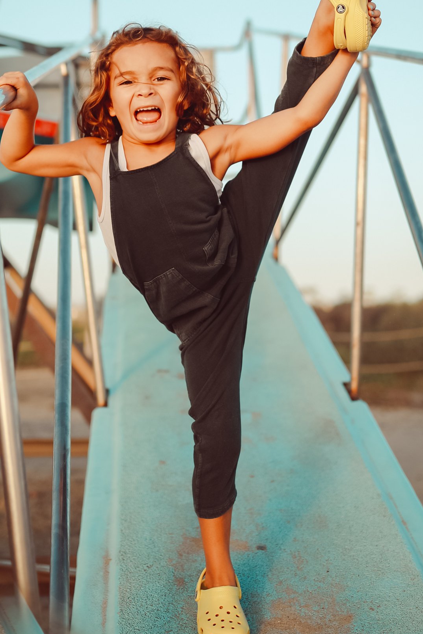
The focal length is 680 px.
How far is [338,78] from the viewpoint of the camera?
3.23ft

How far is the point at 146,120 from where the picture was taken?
1.06 metres

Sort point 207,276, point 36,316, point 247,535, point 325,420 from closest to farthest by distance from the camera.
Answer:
point 207,276 < point 247,535 < point 325,420 < point 36,316

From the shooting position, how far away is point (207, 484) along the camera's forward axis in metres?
1.06

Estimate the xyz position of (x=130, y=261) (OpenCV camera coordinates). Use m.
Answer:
(-0.13, -0.09, 1.05)

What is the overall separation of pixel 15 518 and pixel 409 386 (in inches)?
360

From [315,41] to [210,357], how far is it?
0.50 m

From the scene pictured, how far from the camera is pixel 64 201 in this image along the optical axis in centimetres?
142

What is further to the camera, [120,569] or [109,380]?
[109,380]

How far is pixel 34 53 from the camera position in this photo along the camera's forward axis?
3.06m

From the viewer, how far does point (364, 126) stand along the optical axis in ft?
5.36

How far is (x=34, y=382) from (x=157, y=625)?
975 cm

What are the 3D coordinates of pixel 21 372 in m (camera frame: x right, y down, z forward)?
(-3.08, 0.90, 11.09)

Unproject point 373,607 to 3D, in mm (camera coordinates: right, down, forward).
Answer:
(236, 422, 1060)

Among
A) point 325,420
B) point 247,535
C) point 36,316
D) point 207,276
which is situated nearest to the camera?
point 207,276

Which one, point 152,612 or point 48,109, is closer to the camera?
point 152,612

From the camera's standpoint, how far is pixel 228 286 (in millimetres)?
1068

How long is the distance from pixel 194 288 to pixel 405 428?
6.22m

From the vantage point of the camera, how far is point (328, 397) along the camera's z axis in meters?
1.63

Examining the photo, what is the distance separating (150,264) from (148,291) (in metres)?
0.05

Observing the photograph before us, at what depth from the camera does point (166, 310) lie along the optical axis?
1.07m

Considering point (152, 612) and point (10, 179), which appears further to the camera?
point (10, 179)

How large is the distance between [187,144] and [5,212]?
2.87m
